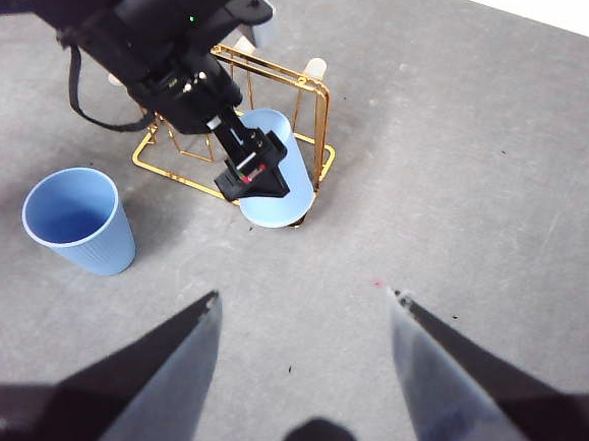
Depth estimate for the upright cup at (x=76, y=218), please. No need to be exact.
0.48 metres
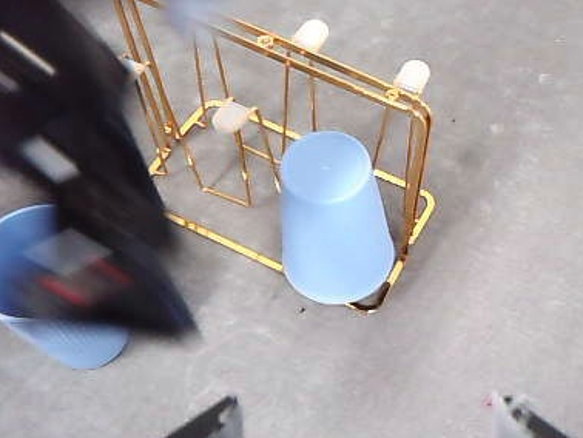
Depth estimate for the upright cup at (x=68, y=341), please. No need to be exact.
0.45 metres
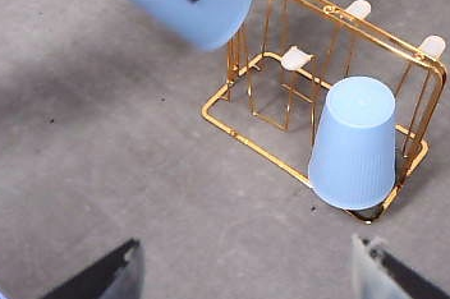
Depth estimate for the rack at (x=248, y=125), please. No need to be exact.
0.63 metres
